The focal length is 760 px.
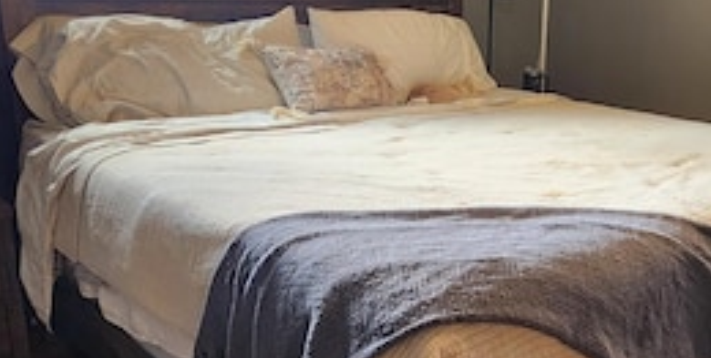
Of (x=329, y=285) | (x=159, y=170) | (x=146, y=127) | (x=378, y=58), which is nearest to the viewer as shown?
(x=329, y=285)

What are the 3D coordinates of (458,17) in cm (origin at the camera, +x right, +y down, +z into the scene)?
(50, -77, 363)

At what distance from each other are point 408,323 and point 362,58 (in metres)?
1.85

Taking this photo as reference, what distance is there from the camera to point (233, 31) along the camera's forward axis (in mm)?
2803

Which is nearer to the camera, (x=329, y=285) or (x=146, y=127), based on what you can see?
(x=329, y=285)

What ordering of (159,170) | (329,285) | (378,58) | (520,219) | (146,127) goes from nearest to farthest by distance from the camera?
(329,285)
(520,219)
(159,170)
(146,127)
(378,58)

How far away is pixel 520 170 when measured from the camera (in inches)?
75.2

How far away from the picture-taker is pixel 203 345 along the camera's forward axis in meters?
1.51

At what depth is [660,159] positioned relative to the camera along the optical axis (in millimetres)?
2014

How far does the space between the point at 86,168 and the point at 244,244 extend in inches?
30.9

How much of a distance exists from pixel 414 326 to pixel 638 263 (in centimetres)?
50

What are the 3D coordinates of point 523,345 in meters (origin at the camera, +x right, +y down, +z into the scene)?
(0.27, 0.27, 1.19)

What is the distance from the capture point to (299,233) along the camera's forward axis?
1414 mm

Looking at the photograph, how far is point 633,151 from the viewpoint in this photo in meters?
2.12

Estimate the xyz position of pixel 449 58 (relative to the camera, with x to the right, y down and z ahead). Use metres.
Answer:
(0.41, -0.50, 3.20)

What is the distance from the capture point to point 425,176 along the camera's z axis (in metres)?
1.84

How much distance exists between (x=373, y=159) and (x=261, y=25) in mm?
1056

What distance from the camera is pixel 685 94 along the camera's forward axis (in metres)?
3.60

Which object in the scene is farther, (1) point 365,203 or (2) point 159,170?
(2) point 159,170

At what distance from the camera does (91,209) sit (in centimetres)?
195

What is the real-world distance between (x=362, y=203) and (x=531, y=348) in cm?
53

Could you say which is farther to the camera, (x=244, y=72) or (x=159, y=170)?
(x=244, y=72)

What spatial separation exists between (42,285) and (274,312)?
1189 millimetres
